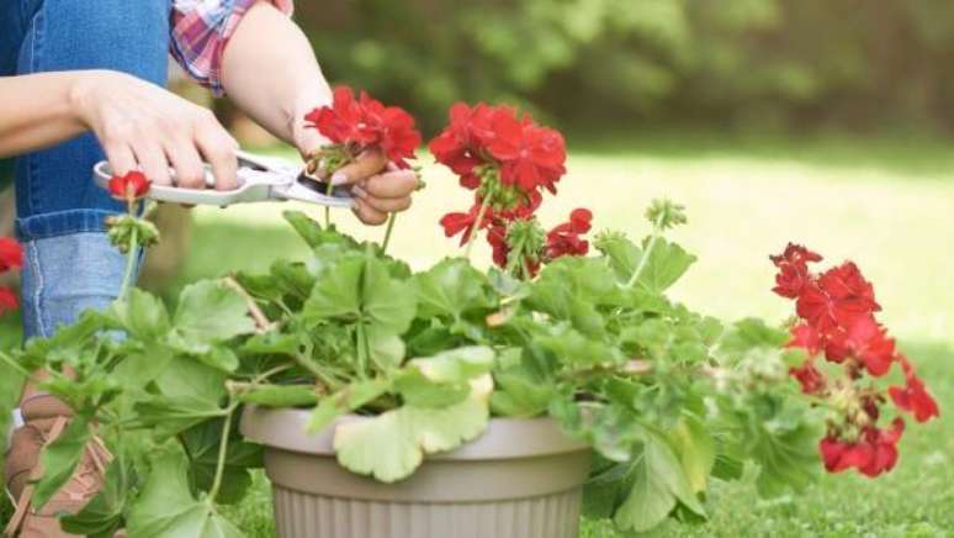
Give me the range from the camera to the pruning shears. Around 1.84 m.
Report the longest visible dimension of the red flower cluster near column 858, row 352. Around 0.17 m.
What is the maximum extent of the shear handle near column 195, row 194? Around 0.13 m.
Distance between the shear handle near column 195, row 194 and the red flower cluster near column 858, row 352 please Around 0.49 m.
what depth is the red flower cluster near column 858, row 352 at Around 1.75 m.
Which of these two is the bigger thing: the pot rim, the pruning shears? The pot rim.
